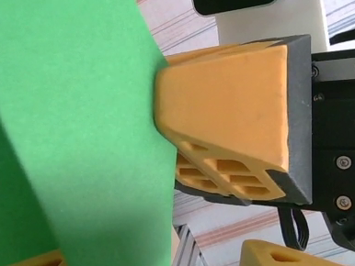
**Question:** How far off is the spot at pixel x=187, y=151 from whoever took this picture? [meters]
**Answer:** 0.096m

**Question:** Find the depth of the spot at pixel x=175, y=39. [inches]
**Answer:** 26.9in

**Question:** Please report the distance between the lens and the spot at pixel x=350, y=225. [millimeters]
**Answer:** 244mm

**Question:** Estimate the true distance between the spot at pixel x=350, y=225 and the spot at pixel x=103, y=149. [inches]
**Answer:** 8.6in

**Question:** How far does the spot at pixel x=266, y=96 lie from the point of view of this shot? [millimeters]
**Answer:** 93mm

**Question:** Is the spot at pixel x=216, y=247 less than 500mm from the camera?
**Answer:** no

